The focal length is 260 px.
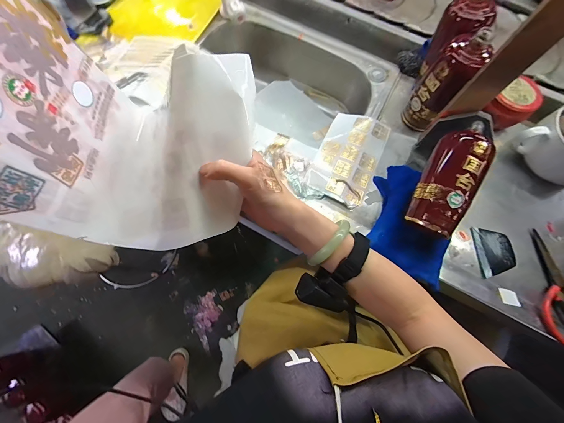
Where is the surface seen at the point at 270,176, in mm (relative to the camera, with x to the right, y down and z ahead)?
(-13, -39, 287)

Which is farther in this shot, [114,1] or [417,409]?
[114,1]

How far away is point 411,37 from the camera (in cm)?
58.7

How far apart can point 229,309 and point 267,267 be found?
0.774ft

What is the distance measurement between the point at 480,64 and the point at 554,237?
1.219ft

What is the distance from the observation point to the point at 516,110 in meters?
0.513

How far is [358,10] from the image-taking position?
60.9 cm

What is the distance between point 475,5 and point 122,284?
4.580 feet

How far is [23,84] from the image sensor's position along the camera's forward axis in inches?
9.07

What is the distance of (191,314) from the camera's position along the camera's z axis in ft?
3.560

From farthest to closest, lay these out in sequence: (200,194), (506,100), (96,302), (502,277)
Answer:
(96,302)
(506,100)
(502,277)
(200,194)

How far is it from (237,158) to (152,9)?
57.8 centimetres

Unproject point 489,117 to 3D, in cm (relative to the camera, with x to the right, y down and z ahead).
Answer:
(33.3, -15.1, 41.0)

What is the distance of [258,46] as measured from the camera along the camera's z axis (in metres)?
0.681

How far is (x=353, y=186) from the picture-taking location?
503 millimetres

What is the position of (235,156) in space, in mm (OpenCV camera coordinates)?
(-55, -64, 297)

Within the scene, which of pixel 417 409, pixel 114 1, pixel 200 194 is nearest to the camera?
pixel 417 409

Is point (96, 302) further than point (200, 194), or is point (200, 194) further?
point (96, 302)

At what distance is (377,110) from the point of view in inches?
22.16

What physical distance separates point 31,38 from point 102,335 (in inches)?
46.06

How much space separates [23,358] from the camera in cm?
84.5

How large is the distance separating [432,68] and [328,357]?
1.596 ft

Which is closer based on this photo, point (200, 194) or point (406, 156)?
point (200, 194)
